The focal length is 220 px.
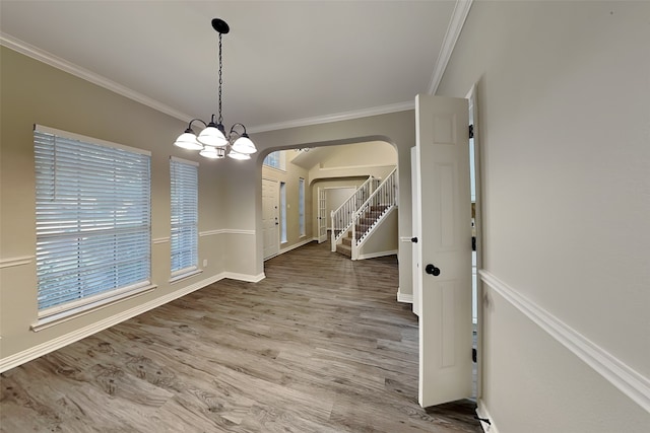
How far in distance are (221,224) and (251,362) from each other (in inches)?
107

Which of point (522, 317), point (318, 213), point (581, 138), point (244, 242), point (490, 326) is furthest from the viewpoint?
point (318, 213)

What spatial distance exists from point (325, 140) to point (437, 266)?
8.46ft

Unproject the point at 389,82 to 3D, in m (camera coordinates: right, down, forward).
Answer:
(0.73, -1.51, 2.44)

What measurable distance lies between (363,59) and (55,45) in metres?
2.71

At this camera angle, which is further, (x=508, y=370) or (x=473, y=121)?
(x=473, y=121)

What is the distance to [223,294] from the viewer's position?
3.31 metres

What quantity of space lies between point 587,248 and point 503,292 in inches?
21.8

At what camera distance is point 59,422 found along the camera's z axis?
1368mm

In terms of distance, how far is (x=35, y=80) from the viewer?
1.96 m

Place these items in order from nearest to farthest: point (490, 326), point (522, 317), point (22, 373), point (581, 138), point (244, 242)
point (581, 138) < point (522, 317) < point (490, 326) < point (22, 373) < point (244, 242)

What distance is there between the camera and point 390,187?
6117mm

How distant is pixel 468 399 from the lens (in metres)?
1.51

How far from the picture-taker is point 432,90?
2510mm

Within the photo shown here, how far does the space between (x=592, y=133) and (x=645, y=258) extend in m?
0.37

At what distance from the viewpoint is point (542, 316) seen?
2.76 feet

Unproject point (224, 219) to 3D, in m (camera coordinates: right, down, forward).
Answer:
(-1.86, 0.06, 4.03)

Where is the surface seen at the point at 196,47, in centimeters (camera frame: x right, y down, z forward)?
(-113, -149, 191)

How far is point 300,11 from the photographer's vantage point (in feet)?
5.14

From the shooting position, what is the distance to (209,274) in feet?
12.4

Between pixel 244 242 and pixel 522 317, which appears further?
pixel 244 242

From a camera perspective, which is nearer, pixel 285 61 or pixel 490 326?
pixel 490 326

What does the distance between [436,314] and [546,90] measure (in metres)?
1.27
